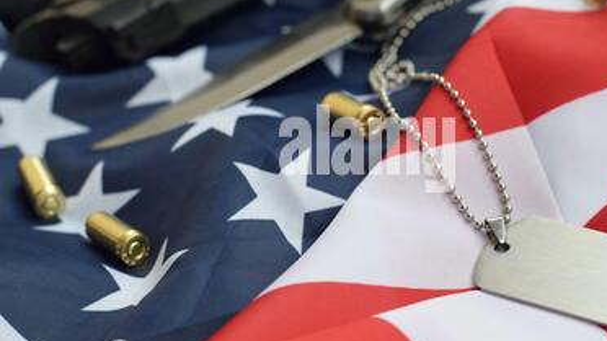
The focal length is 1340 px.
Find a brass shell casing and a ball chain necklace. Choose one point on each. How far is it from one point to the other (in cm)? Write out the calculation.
Brass shell casing: pixel (118, 239), depth ≈ 36.7 cm
Ball chain necklace: pixel (532, 239), depth ≈ 33.8 cm
Offset in the image plane ≈ 11.0 cm
Depth offset = 36.7 - 33.8 = 2.9 cm
Total distance = sqrt(offset in the image plane^2 + depth offset^2) = sqrt(11.0^2 + 2.9^2) = 11.4 cm
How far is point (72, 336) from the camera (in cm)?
34.9
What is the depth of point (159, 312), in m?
0.341
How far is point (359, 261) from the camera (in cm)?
33.3
